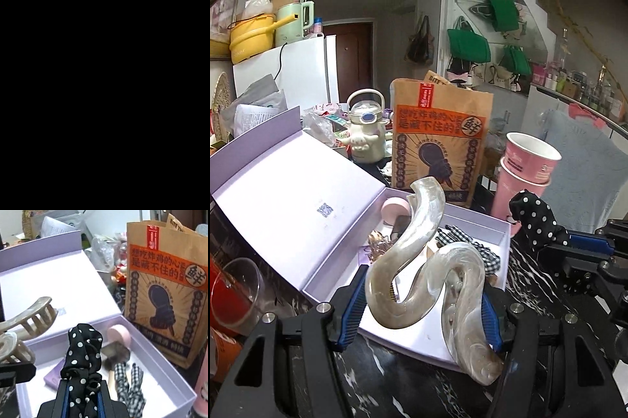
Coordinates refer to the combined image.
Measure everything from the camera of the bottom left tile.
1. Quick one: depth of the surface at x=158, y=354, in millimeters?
Maybe 288 mm.
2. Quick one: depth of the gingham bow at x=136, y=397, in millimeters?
Maybe 216 mm.
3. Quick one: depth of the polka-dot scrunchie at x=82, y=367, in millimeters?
Maybe 107 mm.
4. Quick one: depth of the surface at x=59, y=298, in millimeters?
Maybe 386 mm.
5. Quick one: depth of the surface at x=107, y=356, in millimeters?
Maybe 317 mm.
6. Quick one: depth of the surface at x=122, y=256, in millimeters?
Maybe 678 mm.
